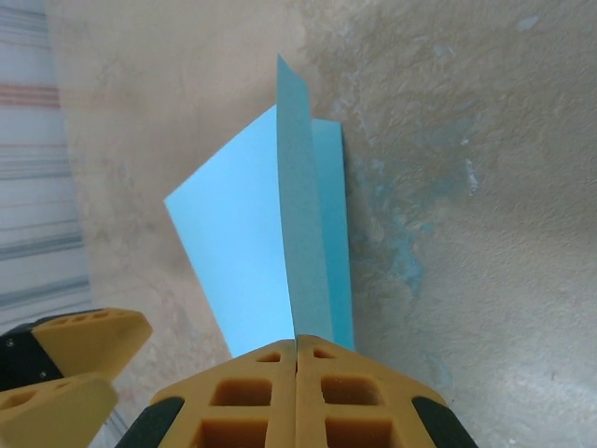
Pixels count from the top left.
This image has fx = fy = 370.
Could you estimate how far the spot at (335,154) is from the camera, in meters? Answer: Approximately 0.163 m.
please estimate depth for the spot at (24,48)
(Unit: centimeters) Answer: Approximately 51.9 cm.
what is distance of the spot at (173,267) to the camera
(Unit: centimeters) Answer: Approximately 31.8 cm.
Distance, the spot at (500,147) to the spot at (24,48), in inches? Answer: Approximately 25.4 in.
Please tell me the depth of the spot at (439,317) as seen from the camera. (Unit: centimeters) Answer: Approximately 14.2 cm.
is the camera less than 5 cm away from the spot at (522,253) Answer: No.
